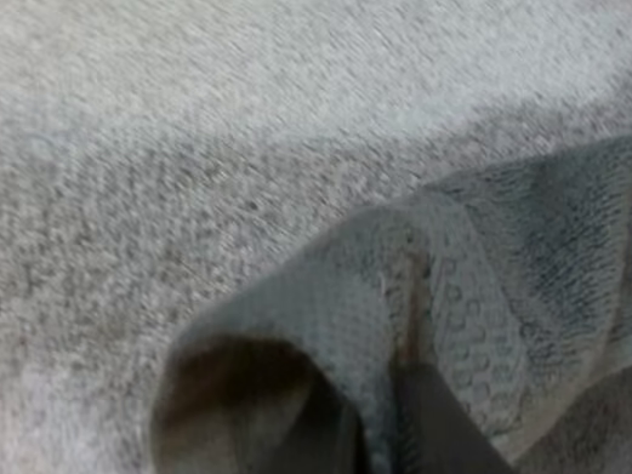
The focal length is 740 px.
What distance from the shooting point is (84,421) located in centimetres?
19.4

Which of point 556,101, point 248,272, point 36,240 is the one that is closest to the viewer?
point 36,240

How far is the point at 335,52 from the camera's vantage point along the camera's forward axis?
21.7 cm

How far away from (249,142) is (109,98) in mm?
38

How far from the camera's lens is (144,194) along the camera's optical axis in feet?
0.647

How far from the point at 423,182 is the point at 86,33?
0.106 metres

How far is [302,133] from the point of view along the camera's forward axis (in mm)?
214

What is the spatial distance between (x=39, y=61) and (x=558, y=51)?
0.163 m

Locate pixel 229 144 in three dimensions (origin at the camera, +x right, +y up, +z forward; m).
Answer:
(-0.024, 0.025, 0.206)

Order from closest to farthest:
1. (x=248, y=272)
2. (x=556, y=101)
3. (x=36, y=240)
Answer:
(x=36, y=240) < (x=248, y=272) < (x=556, y=101)

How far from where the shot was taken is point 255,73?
20.7 centimetres

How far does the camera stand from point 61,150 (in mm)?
189

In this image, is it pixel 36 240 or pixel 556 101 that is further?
pixel 556 101

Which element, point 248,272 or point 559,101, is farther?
point 559,101

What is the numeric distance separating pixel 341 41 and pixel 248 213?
0.058 meters

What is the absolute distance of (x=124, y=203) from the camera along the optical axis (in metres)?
0.195

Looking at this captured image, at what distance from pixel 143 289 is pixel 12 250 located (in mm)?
33

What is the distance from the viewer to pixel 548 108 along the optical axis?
0.813 ft

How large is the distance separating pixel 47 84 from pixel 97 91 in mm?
12

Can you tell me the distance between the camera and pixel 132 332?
0.649 ft

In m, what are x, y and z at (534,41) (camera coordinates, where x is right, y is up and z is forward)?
(0.072, 0.065, 0.244)

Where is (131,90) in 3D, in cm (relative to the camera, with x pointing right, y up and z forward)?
(-4.8, 3.8, 19.5)
